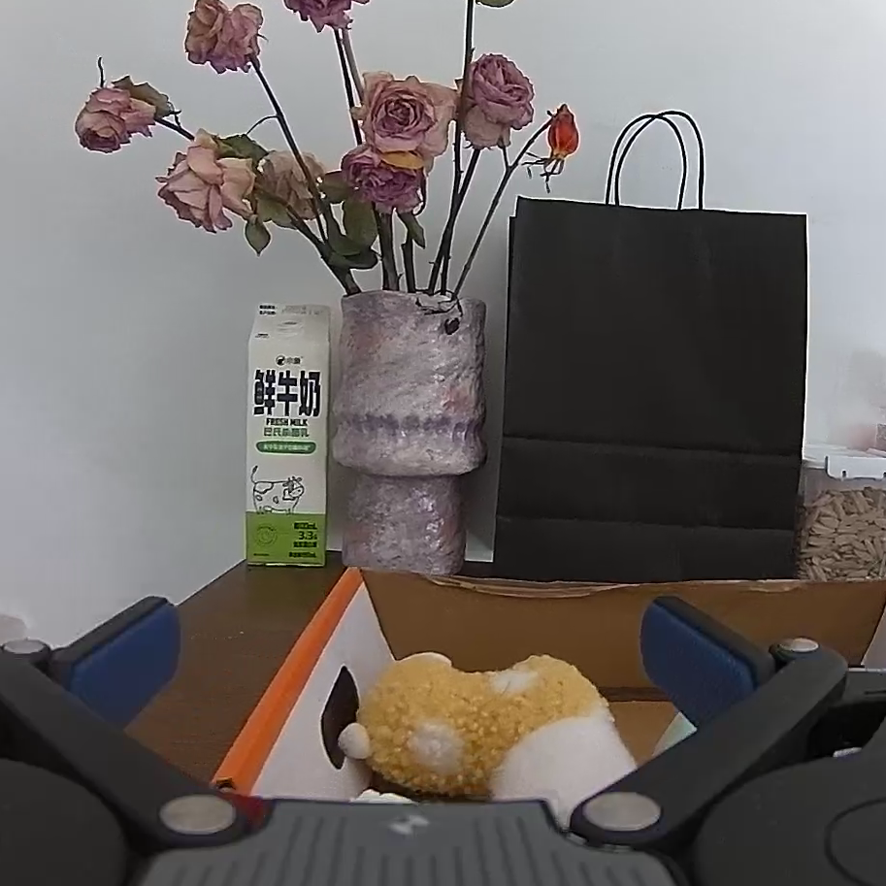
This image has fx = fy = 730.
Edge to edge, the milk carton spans 7.0 cm.
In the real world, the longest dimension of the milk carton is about 23.4 cm.
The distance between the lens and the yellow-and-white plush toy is 26.3 cm.
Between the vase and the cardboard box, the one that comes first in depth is the cardboard box.
